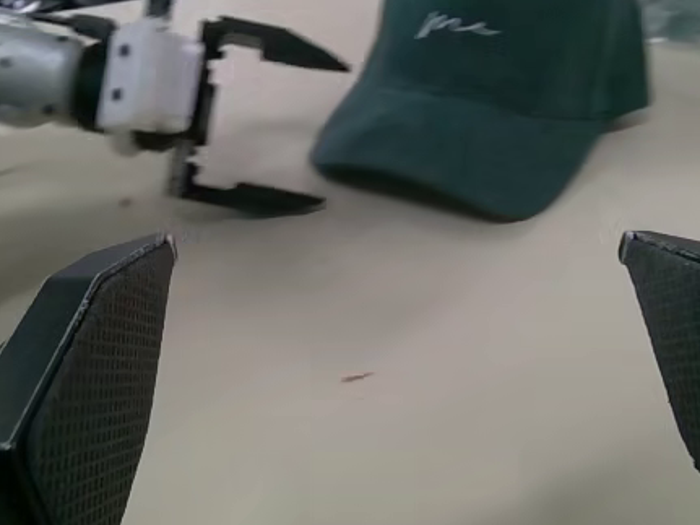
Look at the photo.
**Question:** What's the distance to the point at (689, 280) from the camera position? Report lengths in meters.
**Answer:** About 0.089 m.

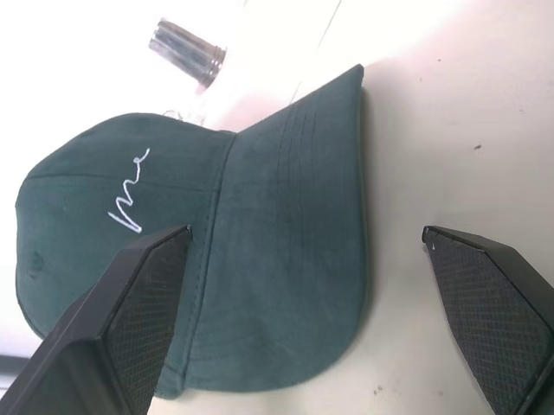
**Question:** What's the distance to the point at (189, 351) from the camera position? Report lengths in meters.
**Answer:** About 0.166 m.

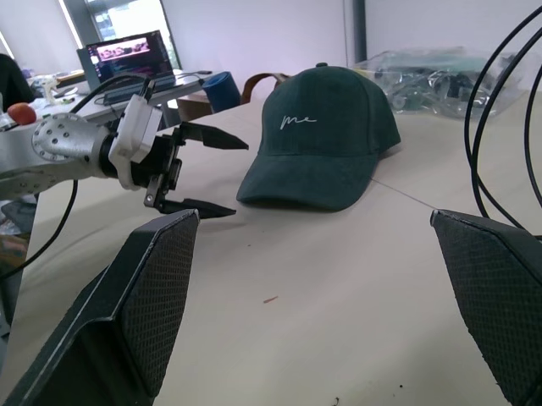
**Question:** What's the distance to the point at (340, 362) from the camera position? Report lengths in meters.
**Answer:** About 0.209 m.

